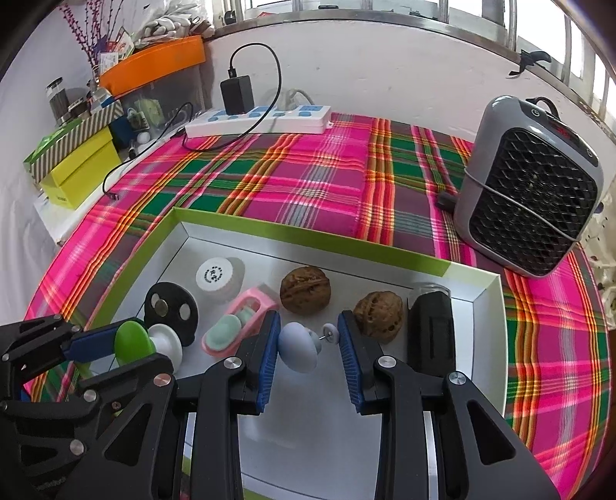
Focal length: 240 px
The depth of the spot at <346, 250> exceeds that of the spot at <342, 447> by 4.7 centimetres.
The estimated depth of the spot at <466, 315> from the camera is 12.9 centimetres.
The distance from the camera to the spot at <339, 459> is 8.8 centimetres.
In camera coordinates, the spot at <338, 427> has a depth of 10.0 centimetres.
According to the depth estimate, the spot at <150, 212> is 22.1 centimetres from the camera.
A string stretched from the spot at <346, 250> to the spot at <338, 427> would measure 10.2 centimetres.
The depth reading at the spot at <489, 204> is 12.6 centimetres.
